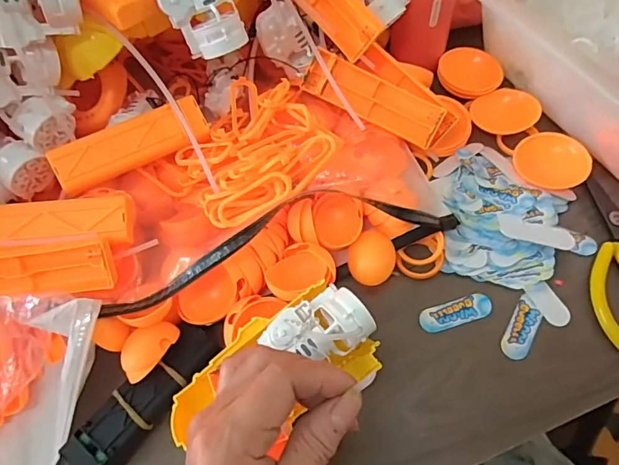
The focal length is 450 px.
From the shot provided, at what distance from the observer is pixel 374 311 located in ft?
1.067

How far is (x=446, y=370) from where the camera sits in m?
0.302

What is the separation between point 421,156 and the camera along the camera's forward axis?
0.377 meters

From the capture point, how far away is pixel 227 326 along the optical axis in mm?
299

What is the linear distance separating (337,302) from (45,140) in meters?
0.235

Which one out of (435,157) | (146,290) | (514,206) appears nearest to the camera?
(146,290)

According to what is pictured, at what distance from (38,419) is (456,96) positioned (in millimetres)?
416

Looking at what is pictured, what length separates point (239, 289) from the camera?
0.314 metres

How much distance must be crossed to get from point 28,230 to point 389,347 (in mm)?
252

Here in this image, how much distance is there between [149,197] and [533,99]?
12.78 inches

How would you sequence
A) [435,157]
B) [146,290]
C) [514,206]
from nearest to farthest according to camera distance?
[146,290] → [514,206] → [435,157]

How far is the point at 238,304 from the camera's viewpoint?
0.310 metres

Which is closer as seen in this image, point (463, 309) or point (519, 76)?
point (463, 309)

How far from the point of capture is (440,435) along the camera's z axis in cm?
28.3

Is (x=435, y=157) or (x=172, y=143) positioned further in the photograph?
(x=435, y=157)

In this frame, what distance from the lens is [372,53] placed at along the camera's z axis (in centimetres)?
35.8

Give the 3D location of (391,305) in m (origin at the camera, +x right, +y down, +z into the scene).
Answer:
(0.059, 0.053, 0.327)

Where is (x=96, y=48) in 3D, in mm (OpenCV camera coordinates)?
(-147, -126, 310)

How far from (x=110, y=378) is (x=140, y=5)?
0.797ft

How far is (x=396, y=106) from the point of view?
35.4cm

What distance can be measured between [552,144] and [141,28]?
1.098 ft

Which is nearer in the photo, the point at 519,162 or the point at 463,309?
the point at 463,309

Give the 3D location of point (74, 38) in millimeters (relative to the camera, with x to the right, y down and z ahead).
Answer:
(-158, -131, 302)
